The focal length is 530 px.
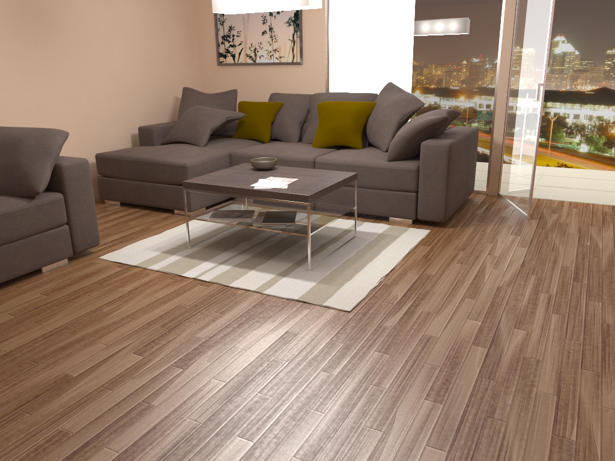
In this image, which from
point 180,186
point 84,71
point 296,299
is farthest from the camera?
point 84,71

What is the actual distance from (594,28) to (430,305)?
7.48 meters

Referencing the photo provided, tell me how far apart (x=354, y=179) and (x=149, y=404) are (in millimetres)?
2516

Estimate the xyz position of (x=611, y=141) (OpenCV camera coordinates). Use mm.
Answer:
(4951, -1442, 8668)

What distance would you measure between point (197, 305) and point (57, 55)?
137 inches

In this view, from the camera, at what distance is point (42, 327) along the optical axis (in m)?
3.05

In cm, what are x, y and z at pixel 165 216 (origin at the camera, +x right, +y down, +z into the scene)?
(-139, -13, 521)

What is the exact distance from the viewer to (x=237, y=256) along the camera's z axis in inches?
162

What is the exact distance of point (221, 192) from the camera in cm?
397

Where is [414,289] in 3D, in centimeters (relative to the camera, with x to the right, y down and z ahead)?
(70, 38, 348)

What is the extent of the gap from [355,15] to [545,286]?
12.9 ft

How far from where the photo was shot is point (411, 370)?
2.57 m

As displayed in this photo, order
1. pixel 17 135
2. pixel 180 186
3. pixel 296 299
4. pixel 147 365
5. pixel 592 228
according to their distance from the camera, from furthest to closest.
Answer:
pixel 180 186, pixel 592 228, pixel 17 135, pixel 296 299, pixel 147 365

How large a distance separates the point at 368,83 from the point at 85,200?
354cm

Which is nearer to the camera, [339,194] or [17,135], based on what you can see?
[17,135]

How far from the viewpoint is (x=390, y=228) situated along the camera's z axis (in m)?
4.74

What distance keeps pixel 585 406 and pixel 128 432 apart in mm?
1924

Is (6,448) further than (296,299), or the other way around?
(296,299)

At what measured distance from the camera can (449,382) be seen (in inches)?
97.3

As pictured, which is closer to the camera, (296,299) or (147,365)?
(147,365)

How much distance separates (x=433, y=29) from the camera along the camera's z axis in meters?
5.69

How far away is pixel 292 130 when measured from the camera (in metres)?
6.07

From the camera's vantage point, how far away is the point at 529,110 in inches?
193
